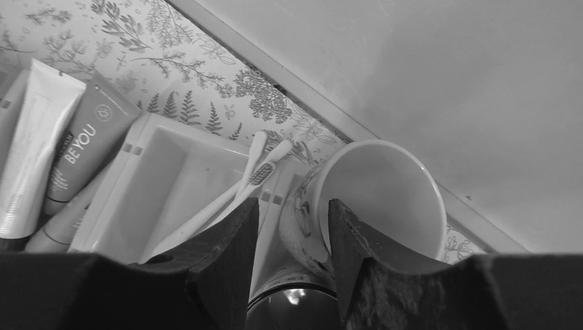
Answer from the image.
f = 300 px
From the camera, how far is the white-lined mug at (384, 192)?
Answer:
Approximately 0.189 metres.
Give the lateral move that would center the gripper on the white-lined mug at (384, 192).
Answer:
0.058 metres to the right.
